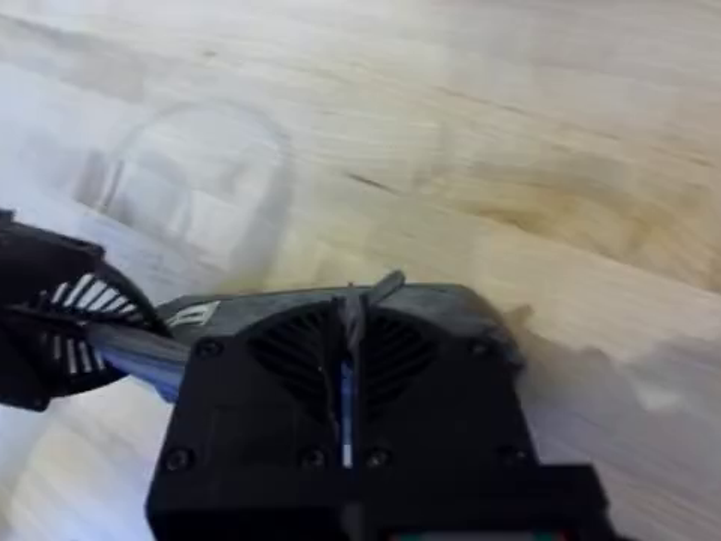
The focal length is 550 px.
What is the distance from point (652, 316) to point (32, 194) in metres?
0.486

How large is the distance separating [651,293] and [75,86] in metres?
0.475

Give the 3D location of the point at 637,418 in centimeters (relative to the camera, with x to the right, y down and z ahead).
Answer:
(12.9, 6.9, 26.1)

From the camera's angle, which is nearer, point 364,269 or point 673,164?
point 673,164

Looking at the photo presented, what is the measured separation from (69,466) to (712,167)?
17.81 inches

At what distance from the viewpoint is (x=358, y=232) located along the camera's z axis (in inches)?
13.24

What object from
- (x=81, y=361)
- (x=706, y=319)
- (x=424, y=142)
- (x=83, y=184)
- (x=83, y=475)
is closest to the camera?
(x=706, y=319)

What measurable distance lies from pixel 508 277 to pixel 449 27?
15.8 centimetres

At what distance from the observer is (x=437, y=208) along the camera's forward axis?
0.317 m

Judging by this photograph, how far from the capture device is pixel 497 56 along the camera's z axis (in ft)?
1.042

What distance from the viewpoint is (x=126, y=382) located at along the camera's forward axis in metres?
0.395

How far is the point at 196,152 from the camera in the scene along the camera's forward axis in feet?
1.321

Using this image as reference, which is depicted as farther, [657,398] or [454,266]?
[454,266]

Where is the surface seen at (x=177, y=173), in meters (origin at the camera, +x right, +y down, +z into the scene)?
(-0.137, -0.073, 0.407)

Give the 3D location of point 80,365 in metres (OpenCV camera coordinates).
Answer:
(-0.147, 0.050, 0.284)

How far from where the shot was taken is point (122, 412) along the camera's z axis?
0.392 metres

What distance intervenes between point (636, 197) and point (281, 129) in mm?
222

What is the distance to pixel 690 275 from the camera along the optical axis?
26.1 cm

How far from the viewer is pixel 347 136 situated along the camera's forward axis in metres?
0.351

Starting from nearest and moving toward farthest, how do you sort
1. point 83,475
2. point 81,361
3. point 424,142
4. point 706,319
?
point 706,319
point 81,361
point 424,142
point 83,475

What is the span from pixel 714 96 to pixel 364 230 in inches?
7.47

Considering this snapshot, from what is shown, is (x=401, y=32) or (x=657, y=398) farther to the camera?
(x=401, y=32)

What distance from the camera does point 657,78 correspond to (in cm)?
28.1
